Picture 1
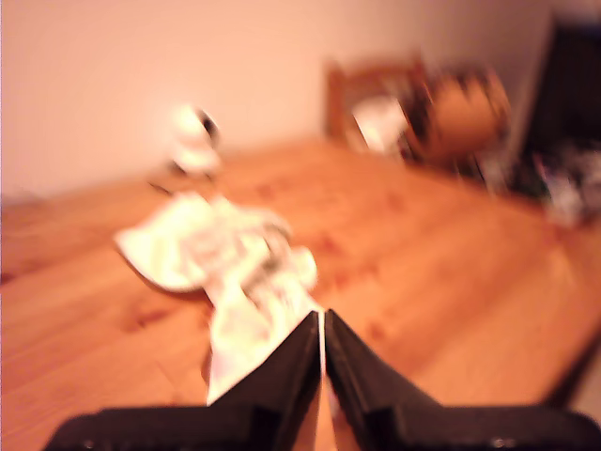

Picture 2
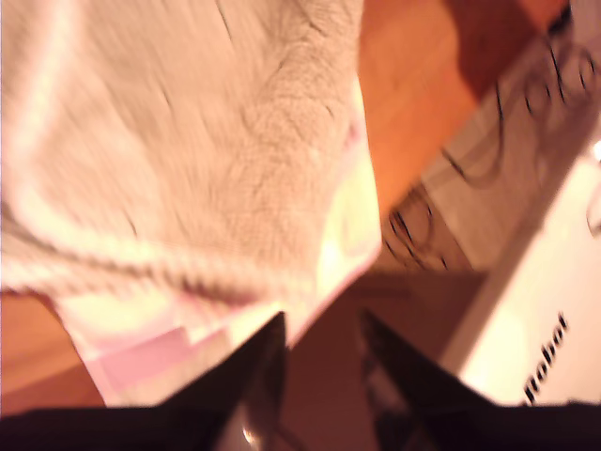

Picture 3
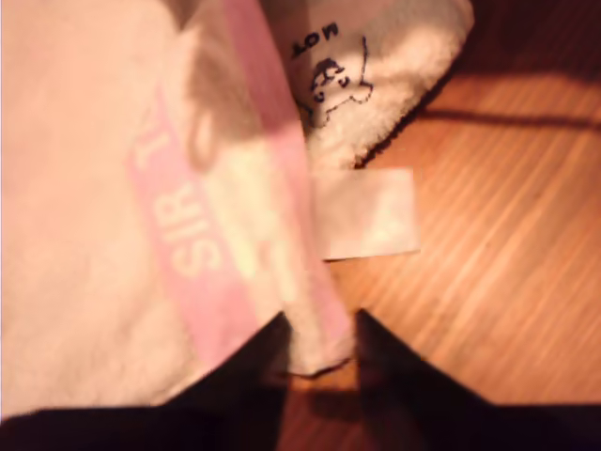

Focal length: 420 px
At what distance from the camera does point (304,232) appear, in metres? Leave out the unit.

0.140

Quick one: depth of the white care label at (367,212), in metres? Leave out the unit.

0.142

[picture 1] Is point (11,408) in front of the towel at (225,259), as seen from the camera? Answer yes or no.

Yes

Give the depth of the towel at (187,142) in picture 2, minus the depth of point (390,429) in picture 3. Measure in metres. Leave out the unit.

0.096

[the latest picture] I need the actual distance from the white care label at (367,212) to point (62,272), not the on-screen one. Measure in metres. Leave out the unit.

0.115

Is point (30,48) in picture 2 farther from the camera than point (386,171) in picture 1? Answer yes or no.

No

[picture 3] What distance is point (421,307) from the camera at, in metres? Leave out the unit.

0.132

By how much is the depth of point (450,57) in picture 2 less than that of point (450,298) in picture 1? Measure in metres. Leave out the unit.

0.216

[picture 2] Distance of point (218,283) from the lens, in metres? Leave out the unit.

0.196

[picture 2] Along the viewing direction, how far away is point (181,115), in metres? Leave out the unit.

0.186

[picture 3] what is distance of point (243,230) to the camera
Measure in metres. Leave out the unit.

0.145

